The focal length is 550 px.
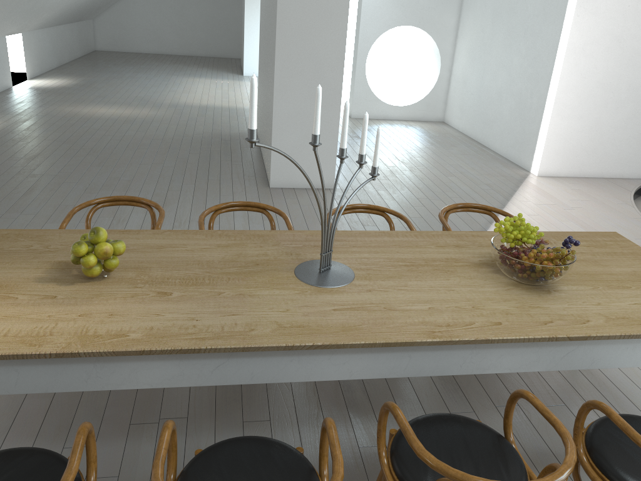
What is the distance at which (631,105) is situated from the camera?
23.1ft

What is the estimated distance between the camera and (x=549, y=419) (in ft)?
5.89

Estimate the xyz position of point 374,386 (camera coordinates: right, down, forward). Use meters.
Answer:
(0.29, 0.87, 2.98)

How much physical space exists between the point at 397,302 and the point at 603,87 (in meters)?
5.98

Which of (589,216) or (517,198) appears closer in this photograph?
(589,216)

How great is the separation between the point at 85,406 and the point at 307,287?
4.30ft

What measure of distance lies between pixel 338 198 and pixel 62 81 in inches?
322

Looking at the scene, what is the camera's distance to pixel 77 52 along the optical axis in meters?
15.0

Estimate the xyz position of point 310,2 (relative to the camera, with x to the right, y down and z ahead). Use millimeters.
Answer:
(-99, -2125, 5338)

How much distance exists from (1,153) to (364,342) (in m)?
6.02

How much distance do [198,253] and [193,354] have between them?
696 mm

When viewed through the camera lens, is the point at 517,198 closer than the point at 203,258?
No

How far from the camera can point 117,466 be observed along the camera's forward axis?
2.36m

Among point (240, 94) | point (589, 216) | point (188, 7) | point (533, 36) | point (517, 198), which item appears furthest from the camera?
point (188, 7)

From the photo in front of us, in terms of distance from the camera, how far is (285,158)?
232 inches

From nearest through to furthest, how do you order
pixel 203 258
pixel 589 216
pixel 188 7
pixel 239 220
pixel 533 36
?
pixel 203 258
pixel 239 220
pixel 589 216
pixel 533 36
pixel 188 7

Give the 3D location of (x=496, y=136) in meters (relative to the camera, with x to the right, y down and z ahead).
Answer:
(2.62, -1.29, 8.26)

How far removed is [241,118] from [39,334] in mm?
7647

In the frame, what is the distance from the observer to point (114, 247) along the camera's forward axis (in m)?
2.21

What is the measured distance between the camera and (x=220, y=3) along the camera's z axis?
1716cm

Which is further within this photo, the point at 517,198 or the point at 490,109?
the point at 490,109

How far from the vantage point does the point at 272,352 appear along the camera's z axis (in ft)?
6.40

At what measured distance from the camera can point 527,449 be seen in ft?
8.64
